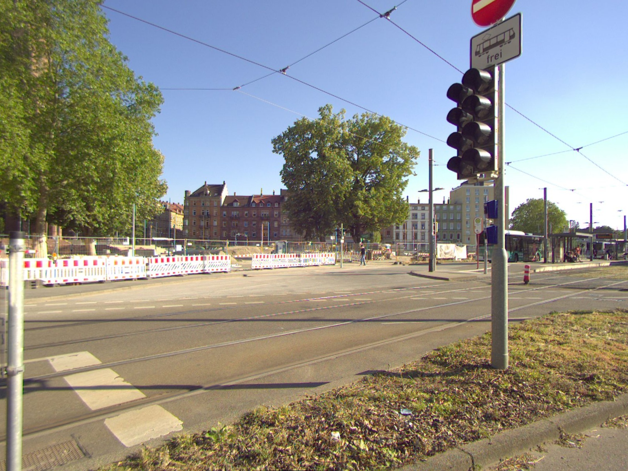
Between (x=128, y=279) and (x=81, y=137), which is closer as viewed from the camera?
(x=128, y=279)

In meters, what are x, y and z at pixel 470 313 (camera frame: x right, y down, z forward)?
(3.46, 1.68, 8.80)

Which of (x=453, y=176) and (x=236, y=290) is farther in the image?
(x=236, y=290)

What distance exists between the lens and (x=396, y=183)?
5608cm

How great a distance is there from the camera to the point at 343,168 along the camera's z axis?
1949 inches

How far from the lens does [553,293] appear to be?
42.7ft

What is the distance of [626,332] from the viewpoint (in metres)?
6.24

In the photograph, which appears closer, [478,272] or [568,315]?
[568,315]

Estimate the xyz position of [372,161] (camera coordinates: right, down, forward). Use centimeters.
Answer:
(819, -1012, 5536)

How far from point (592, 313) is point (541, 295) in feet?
15.8

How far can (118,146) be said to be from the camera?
25697mm

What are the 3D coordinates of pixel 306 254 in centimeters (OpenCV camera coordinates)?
(-67, 155, 3275)

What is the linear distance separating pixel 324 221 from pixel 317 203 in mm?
3163

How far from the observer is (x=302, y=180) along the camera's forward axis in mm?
59283

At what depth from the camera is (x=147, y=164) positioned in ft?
110

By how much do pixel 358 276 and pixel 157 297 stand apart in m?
10.6

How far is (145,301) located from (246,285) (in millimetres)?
4663

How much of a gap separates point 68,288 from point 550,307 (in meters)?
14.1

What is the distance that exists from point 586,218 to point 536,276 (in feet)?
129

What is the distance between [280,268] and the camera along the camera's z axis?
26.2 meters

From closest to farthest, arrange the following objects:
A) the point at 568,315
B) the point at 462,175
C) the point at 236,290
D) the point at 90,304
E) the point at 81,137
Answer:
the point at 462,175, the point at 568,315, the point at 90,304, the point at 236,290, the point at 81,137

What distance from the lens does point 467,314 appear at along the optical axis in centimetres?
867

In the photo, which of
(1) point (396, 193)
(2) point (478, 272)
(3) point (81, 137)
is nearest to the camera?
(2) point (478, 272)
